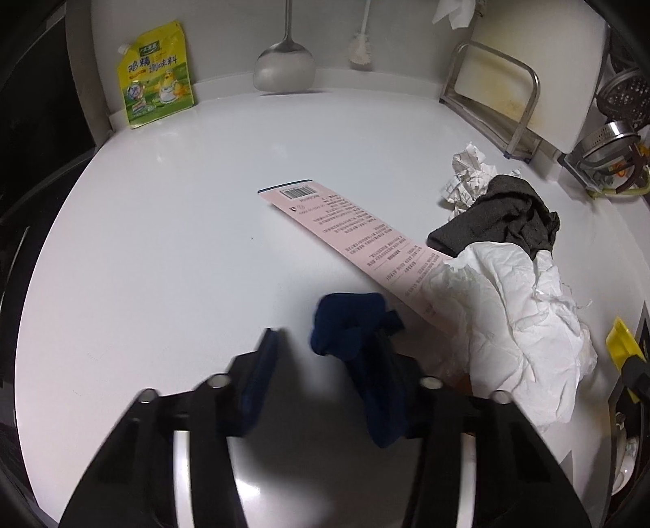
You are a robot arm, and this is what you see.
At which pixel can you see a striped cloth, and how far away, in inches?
Not in view.
What is the depth value of the dark grey cloth? Measure in inches.
5.1
Where in the image can you see the hanging ladle?
284,65
Locate a crumpled white bag with one point.
516,309
